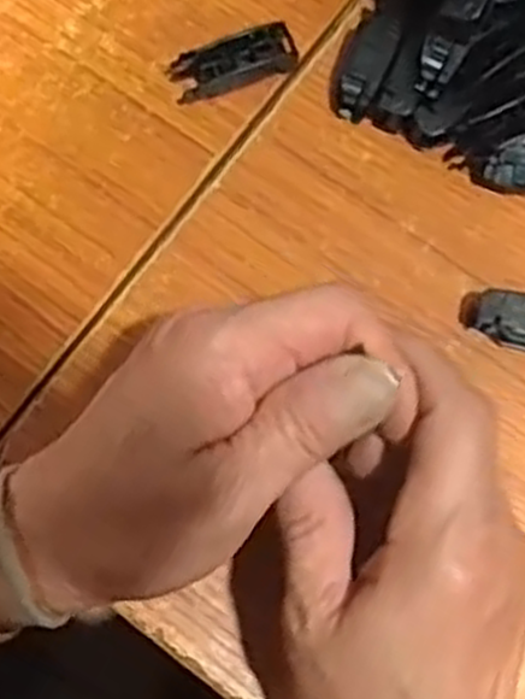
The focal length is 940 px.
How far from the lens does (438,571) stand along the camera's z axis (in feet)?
0.837

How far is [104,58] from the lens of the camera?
1.255ft

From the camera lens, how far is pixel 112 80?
0.380 metres

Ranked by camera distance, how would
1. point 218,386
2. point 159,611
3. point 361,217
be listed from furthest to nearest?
point 361,217, point 159,611, point 218,386

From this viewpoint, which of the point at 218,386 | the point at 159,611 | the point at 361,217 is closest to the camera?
the point at 218,386

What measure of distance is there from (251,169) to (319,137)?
0.102ft

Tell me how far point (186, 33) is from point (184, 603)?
0.746ft

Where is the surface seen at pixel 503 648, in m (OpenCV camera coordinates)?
(0.066, 0.082, 0.267)

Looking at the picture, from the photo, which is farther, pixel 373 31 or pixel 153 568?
pixel 373 31

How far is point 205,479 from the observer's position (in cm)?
24.6

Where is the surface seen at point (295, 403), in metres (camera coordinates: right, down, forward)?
(0.009, 0.014, 0.255)

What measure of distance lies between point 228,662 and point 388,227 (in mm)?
175

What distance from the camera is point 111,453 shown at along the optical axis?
0.835ft

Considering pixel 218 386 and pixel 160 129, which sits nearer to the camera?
pixel 218 386

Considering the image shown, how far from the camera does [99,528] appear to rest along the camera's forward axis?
0.254m

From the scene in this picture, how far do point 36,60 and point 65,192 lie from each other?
0.060 m

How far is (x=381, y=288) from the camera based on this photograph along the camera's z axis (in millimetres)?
370

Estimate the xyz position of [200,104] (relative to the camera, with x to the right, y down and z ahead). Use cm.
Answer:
(-2.5, -10.0, 37.9)

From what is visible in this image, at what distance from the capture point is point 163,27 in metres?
0.386

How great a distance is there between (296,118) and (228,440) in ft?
0.574

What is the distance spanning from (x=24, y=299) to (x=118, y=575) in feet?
0.460

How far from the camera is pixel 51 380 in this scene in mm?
353
